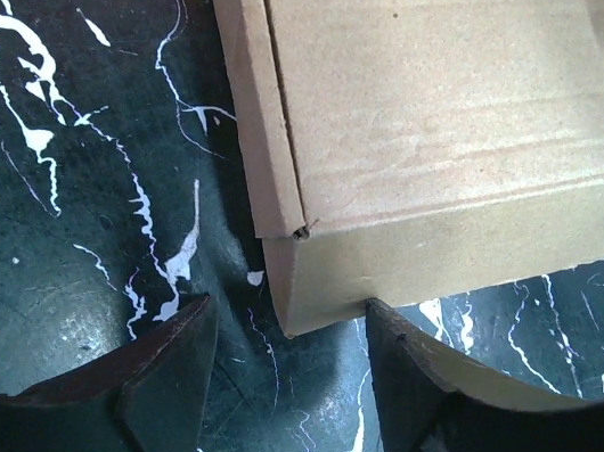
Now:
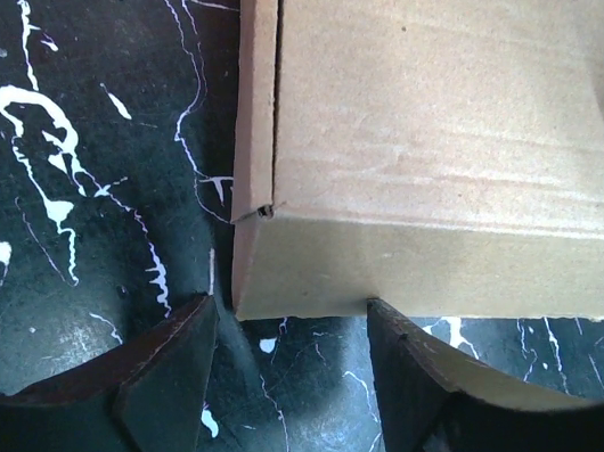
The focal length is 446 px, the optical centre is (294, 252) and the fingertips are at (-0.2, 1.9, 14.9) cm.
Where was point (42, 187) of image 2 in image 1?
[20, 115]
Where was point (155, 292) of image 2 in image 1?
[139, 223]
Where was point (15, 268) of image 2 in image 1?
out of view
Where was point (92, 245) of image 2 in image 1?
[74, 175]
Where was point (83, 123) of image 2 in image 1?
[60, 50]
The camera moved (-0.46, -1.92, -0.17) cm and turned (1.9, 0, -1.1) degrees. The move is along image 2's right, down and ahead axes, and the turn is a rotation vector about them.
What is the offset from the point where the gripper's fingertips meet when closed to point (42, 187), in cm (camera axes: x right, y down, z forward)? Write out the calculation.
Same point in image 1: (20, 115)
Lens distortion: small
Corrected for the turn = (20, 115) rotated by (-1.9, 0, 1.1) degrees = (25, 126)
Shift in y = 126 - 187 = -61 px
Pixels from centre = 126 - 252 = -126 px
Depth = (focal length × move down - pixels from centre × move ahead) / shift = (446 × (-1.92) - (-126) × (-0.17)) / (-61) = (-856.32 - 21.42) / (-61) = -877.74 / (-61) = 14.4 cm
Right of the camera = (x - centre x) × depth / focal length = (42 - 294) × 14.4 / 446 = -8.1 cm
Down from the camera = (y - centre y) × depth / focal length = (187 - 252) × 14.4 / 446 = -2.1 cm
Offset = (right, down, depth) - fingertips = (-8.1, -2.1, 14.4) - (-0.2, 1.9, 14.9) = (-7.9, -4.0, -0.5) cm
Would the fingertips close on that exact spot? no
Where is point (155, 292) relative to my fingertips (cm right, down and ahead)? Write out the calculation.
Same point in image 1: (139, 223)
Lens distortion: small
Corrected for the turn = (139, 223) rotated by (-1.9, 0, 1.1) degrees = (140, 235)
Shift in y = 235 - 292 = -57 px
Pixels from centre = 235 - 252 = -17 px
Depth = (focal length × move down - pixels from centre × move ahead) / shift = (446 × (-1.92) - (-17) × (-0.17)) / (-57) = (-856.32 - 2.89) / (-57) = -859.21 / (-57) = 15.1 cm
Right of the camera = (x - centre x) × depth / focal length = (155 - 294) × 15.1 / 446 = -4.7 cm
Down from the camera = (y - centre y) × depth / focal length = (292 - 252) × 15.1 / 446 = 1.4 cm
Offset = (right, down, depth) - fingertips = (-4.7, 1.4, 15.1) - (-0.2, 1.9, 14.9) = (-4.5, -0.5, 0.2) cm
Would the fingertips close on that exact spot? maybe
